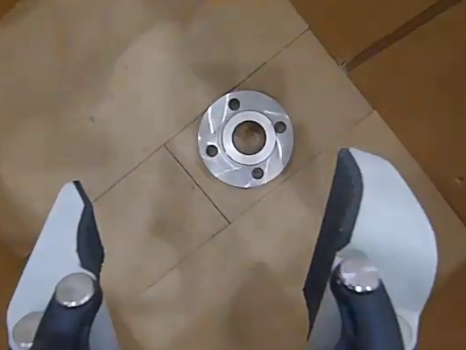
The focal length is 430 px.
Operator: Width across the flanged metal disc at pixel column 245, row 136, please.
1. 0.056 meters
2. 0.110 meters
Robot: 1
